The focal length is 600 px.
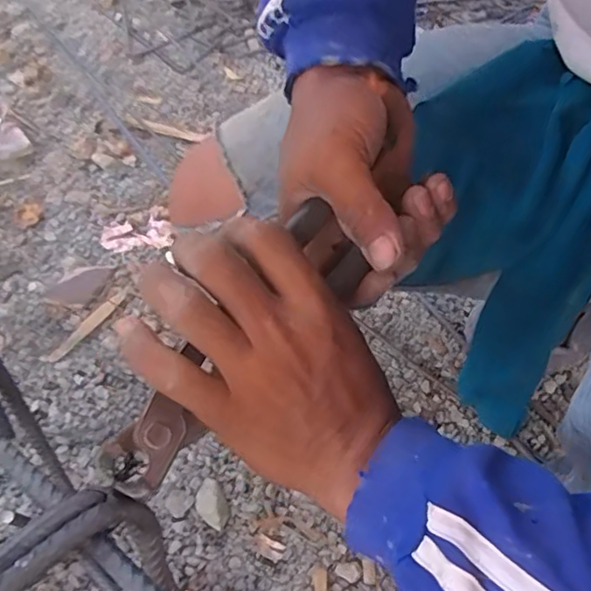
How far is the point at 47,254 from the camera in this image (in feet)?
2.528

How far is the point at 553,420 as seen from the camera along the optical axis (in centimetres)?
57.0

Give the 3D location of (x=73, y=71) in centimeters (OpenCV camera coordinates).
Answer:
(-36.8, -36.8, 109.7)

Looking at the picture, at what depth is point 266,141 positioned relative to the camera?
0.464 metres

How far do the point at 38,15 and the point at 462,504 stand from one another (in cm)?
130.7

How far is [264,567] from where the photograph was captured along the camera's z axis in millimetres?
488

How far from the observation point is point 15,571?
22.2cm

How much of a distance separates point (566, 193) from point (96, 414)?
470 millimetres

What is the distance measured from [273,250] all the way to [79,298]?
1.604ft

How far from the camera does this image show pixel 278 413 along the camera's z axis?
0.822 feet

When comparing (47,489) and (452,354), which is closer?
(47,489)

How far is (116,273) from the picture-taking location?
0.732 m

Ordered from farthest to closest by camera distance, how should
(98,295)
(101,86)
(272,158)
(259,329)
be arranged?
1. (101,86)
2. (98,295)
3. (272,158)
4. (259,329)

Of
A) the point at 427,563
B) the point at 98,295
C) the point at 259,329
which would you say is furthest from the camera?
the point at 98,295

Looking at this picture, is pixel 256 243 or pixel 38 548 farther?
pixel 256 243

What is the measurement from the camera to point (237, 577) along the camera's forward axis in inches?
19.01

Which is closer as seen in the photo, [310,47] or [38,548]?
[38,548]

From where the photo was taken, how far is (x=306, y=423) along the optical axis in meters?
0.253

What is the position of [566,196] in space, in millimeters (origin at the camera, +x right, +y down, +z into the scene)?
(175, -63, 383)

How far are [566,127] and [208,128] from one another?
703 mm

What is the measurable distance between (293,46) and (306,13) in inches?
0.63

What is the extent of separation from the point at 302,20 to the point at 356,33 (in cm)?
2.8

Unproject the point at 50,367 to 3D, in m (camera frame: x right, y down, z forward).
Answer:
(-0.256, 0.079, 0.649)
